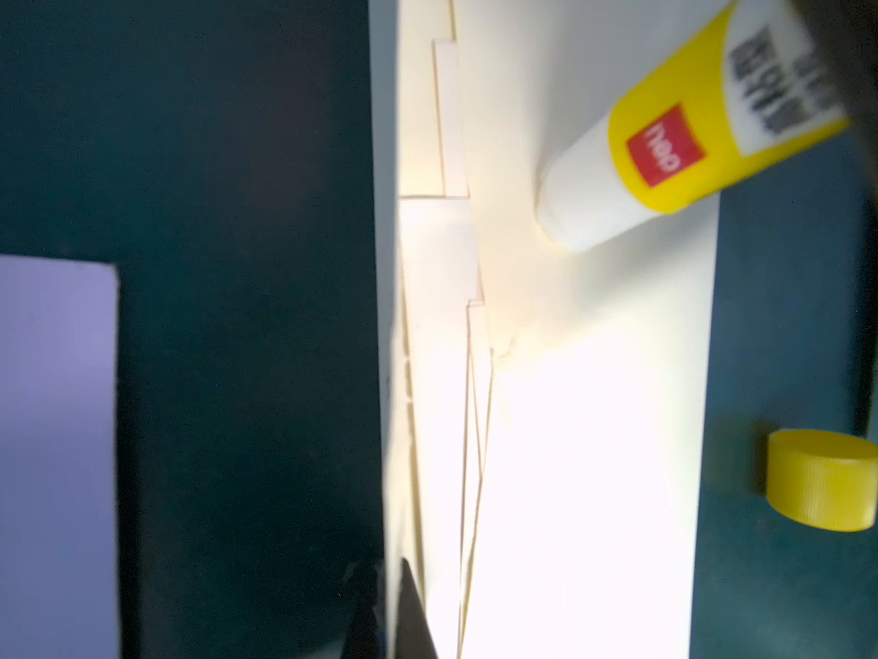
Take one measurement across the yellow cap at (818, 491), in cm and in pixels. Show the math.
Physical size ≈ 3.4 cm
Endpoints: (814, 527), (827, 431)
Size in pixels = √((827 - 814)² + (527 - 431)²) = 97 px
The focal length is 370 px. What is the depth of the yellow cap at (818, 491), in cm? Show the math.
Depth = focal length · physical size / size in pixels = 370 · 3.4 / 97 = 13.0 cm
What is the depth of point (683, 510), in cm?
12.8
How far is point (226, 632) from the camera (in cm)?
8.7
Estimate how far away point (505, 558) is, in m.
0.107
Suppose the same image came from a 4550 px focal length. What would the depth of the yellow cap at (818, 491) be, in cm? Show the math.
Depth = focal length · physical size / size in pixels = 4550 · 3.4 / 97 = 159.5 cm
